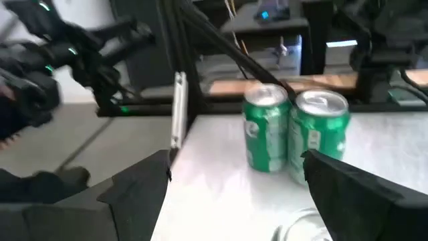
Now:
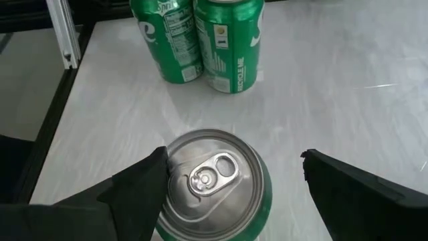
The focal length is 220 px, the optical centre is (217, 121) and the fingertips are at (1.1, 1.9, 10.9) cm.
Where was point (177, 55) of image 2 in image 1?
[269, 148]
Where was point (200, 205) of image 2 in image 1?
out of view
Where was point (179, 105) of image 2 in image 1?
[263, 191]
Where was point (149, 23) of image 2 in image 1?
[254, 123]
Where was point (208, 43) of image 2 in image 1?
[301, 143]
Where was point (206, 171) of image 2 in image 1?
out of view
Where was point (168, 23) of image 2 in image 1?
[269, 124]
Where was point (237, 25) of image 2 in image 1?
[328, 132]
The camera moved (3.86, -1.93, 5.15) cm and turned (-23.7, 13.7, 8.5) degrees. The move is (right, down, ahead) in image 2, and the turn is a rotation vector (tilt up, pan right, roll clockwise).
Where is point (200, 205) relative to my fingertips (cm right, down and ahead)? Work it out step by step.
In image 1: out of view, so can't triangulate
Depth by eye ≈ 9.1 cm
Right of the camera = (x − centre x) × depth / focal length = (200 − 217) × 9.1 / 220 = -0.7 cm
Down from the camera = (y − centre y) × depth / focal length = (205 − 121) × 9.1 / 220 = 3.5 cm
Offset = (right, down, depth) − fingertips = (-0.7, 3.5, 9.1) − (1.1, 1.9, 10.9) = (-1.8, 1.6, -1.8) cm
Is that point where the fingertips would close? yes
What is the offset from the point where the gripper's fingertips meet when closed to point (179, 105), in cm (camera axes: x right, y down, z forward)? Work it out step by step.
In image 1: (263, 191)
Lens distortion: small
Corrected for the turn = (263, 191) rotated by (23.7, -13.7, -8.5) degrees = (211, 94)
Parallax in x = 211 − 179 = 32 px
Pixels from centre = 211 − 217 = -6 px
Depth = (focal length × move right − pixels from centre × move ahead) / parallax = (220 × 3.86 − (-6) × 5.15) / 32 = (849.2 − (-30.9)) / 32 = 880.1 / 32 = 27.5 cm
Right of the camera = (x − centre x) × depth / focal length = (179 − 217) × 27.5 / 220 = -4.8 cm
Down from the camera = (y − centre y) × depth / focal length = (105 − 121) × 27.5 / 220 = -2.0 cm
Offset = (right, down, depth) − fingertips = (-4.8, -2.0, 27.5) − (1.1, 1.9, 10.9) = (-5.9, -3.9, 16.6) cm
Is that point where the fingertips would close? no
